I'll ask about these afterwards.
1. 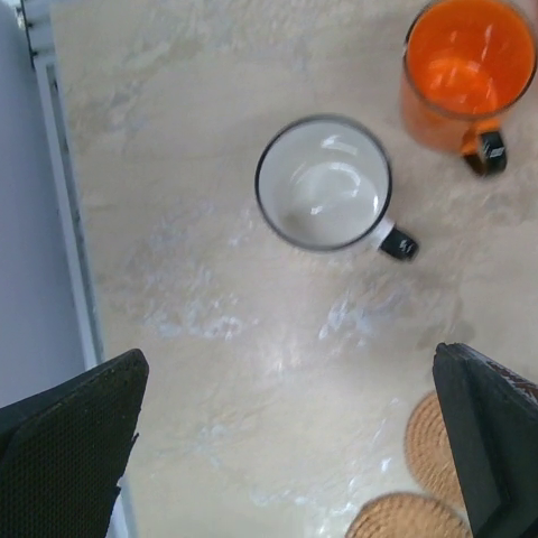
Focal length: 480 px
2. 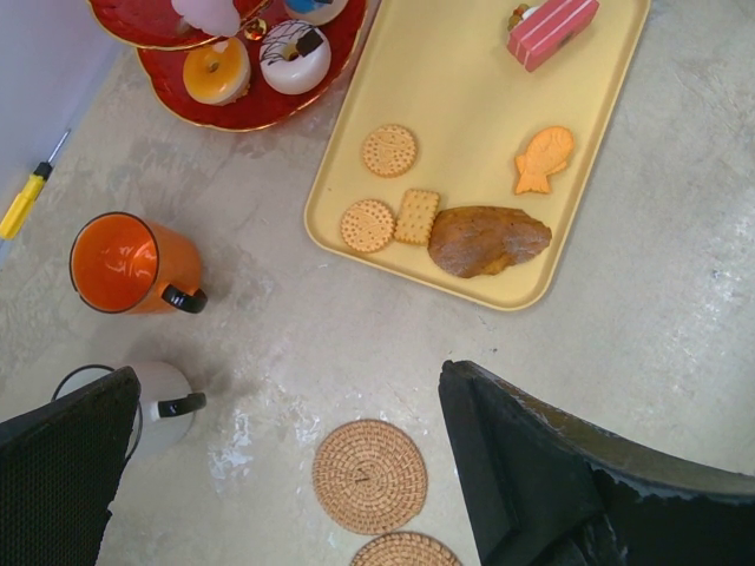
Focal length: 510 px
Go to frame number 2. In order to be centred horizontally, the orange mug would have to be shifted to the right.
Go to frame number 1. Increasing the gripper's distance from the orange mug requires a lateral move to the left.
